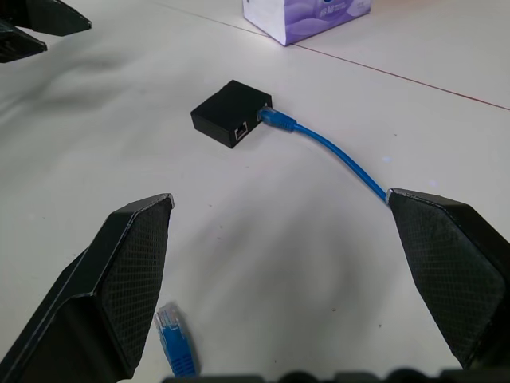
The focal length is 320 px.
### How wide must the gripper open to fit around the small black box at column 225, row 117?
2.2 inches.

